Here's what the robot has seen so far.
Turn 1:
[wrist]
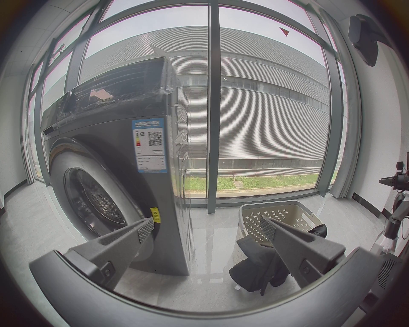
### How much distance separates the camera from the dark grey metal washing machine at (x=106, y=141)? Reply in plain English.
The dark grey metal washing machine at (x=106, y=141) has a depth from the camera of 19.0 centimeters.

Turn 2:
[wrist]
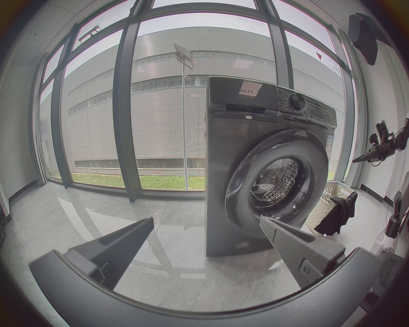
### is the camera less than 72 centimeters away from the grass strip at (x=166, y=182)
no

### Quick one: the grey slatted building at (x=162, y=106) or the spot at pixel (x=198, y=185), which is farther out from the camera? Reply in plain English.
Of the spot at pixel (x=198, y=185) and the grey slatted building at (x=162, y=106), the one farther from the camera is the spot at pixel (x=198, y=185).

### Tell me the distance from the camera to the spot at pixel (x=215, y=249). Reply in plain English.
The spot at pixel (x=215, y=249) is at a depth of 48.2 centimeters.

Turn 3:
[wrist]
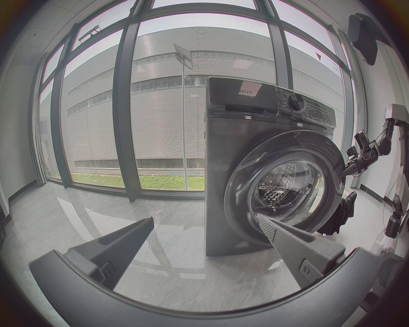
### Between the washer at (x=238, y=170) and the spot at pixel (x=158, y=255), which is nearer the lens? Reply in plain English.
Comparing how far the spot at pixel (x=158, y=255) and the washer at (x=238, y=170) are from the camera, the nearer is the washer at (x=238, y=170).

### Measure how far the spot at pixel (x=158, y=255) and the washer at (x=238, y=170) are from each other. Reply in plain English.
The vector from the spot at pixel (x=158, y=255) to the washer at (x=238, y=170) has a length of 68.0 centimeters.

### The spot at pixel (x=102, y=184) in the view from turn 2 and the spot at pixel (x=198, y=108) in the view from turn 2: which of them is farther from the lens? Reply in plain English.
Of the spot at pixel (x=102, y=184) in the view from turn 2 and the spot at pixel (x=198, y=108) in the view from turn 2, the camera is farther from the spot at pixel (x=102, y=184) in the view from turn 2.

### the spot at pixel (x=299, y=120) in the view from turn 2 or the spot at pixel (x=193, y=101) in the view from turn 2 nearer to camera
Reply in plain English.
Checking the spot at pixel (x=299, y=120) in the view from turn 2 against the spot at pixel (x=193, y=101) in the view from turn 2, the one with less depth is the spot at pixel (x=299, y=120) in the view from turn 2.

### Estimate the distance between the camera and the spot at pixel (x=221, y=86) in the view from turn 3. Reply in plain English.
The distance from the camera to the spot at pixel (x=221, y=86) in the view from turn 3 is 26.6 centimeters.

